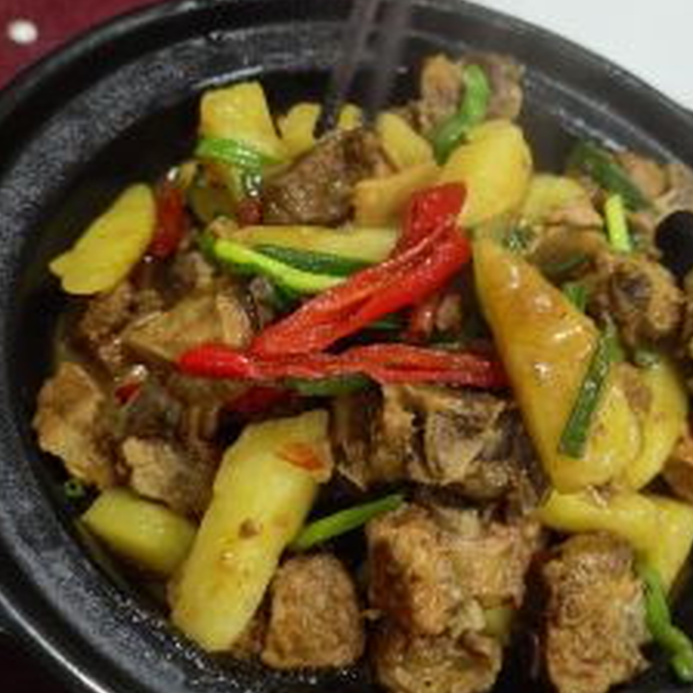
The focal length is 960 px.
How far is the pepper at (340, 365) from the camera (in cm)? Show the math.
Opposite edges: (179, 359), (500, 369)
Physical size ~ 8.6 cm
Apparent size = sqrt((500 - 179)**2 + (369 - 359)**2) = 321 px
Depth = focal length * physical size / apparent size = 960 * 8.6 / 321 = 25.7 cm
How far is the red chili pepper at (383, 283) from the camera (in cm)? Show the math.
Opposite edges: (269, 358), (464, 186)
Physical size ~ 7.4 cm
Apparent size = sqrt((464 - 269)**2 + (358 - 186)**2) = 260 px
Depth = focal length * physical size / apparent size = 960 * 7.4 / 260 = 27.3 cm
